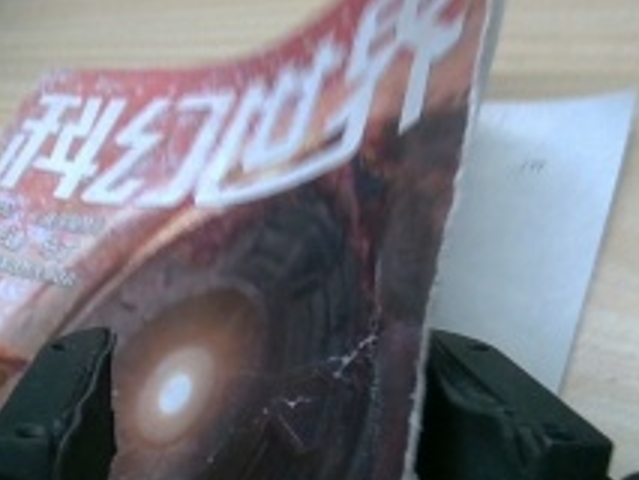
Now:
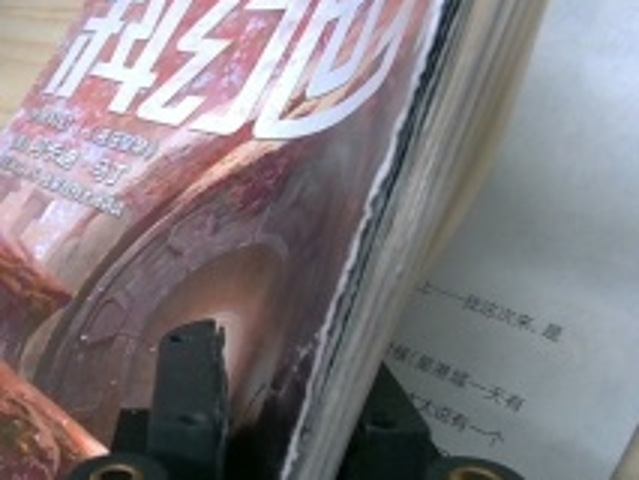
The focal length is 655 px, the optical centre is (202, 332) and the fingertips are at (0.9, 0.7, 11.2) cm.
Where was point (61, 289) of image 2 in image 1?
[17, 357]
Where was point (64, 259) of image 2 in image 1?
[18, 330]
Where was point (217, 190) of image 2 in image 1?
[166, 251]
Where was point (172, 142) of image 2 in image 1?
[118, 219]
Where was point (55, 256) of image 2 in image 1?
[9, 328]
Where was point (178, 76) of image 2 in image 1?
[118, 165]
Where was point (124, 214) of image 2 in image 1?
[76, 283]
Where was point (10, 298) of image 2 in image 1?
out of view
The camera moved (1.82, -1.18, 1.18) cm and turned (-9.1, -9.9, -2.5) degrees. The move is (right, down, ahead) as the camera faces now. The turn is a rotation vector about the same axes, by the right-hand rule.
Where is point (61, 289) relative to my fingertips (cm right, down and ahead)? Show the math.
Match in image 1: (17, 357)
Lens distortion: small
With the camera's turn undone = (17, 357) rotated by (9.1, 9.9, 2.5) degrees = (135, 248)
Shift in x = 135 − 61 = 74 px
Pixels from centre = 135 − 202 = -67 px
Depth = (focal length × move right − pixels from centre × move ahead) ÷ shift = (655 × 1.82 − (-67) × 1.18) ÷ 74 = (1192.1 − (-79.06)) ÷ 74 = 1271.16 ÷ 74 = 17.2 cm
Right of the camera = (x − centre x) × depth ÷ focal length = (61 − 202) × 17.2 ÷ 655 = -3.7 cm
Down from the camera = (y − centre y) × depth ÷ focal length = (289 − 332) × 17.2 ÷ 655 = -1.1 cm
Offset = (right, down, depth) − fingertips = (-3.7, -1.1, 17.2) − (0.9, 0.7, 11.2) = (-4.6, -1.8, 6.0) cm
Would closing now pinch that exact spot? no
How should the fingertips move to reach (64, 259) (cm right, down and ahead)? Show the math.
Match in image 1: (18, 330)
Lens distortion: small
With the camera's turn undone = (18, 330) rotated by (9.1, 9.9, 2.5) degrees = (137, 221)
Shift in x = 137 − 64 = 73 px
Pixels from centre = 137 − 202 = -65 px
Depth = (focal length × move right − pixels from centre × move ahead) ÷ shift = (655 × 1.82 − (-65) × 1.18) ÷ 73 = (1192.1 − (-76.7)) ÷ 73 = 1268.8 ÷ 73 = 17.4 cm
Right of the camera = (x − centre x) × depth ÷ focal length = (64 − 202) × 17.4 ÷ 655 = -3.7 cm
Down from the camera = (y − centre y) × depth ÷ focal length = (259 − 332) × 17.4 ÷ 655 = -1.9 cm
Offset = (right, down, depth) − fingertips = (-3.7, -1.9, 17.4) − (0.9, 0.7, 11.2) = (-4.6, -2.6, 6.2) cm
Would closing now pinch that exact spot? no
